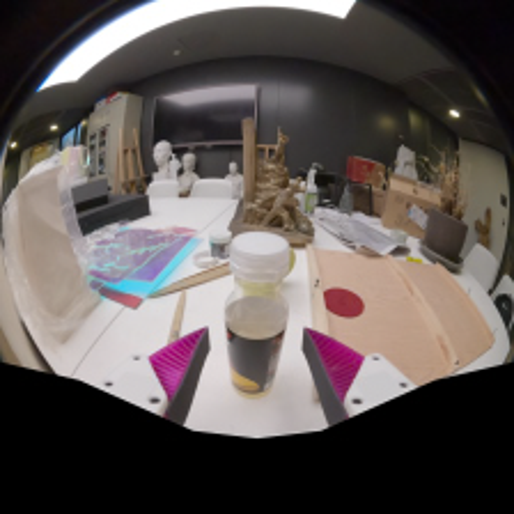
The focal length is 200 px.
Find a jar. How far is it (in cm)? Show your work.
Position in the image: (255, 310)
Edges: (225, 313), (287, 315)
Span in the image = sqrt((287 - 225)**2 + (315 - 313)**2) = 62 px
Actual span ~ 4.6 cm
Depth = focal length * actual span / span in the image = 200 * 4.6 / 62 = 14.8 cm
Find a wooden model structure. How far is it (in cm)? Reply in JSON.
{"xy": [269, 205], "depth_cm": 66.0}
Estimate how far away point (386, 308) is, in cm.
34.4
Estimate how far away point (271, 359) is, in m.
0.159
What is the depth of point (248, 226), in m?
0.652
